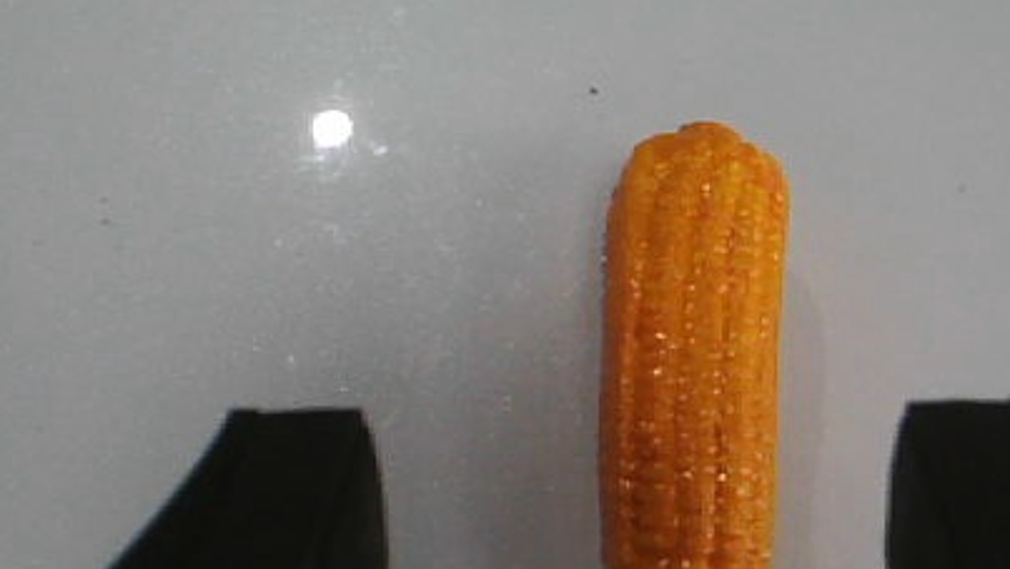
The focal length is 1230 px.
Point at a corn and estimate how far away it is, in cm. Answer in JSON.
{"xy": [700, 199], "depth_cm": 29.8}
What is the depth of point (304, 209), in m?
0.343
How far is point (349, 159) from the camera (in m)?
0.351
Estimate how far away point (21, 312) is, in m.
0.328
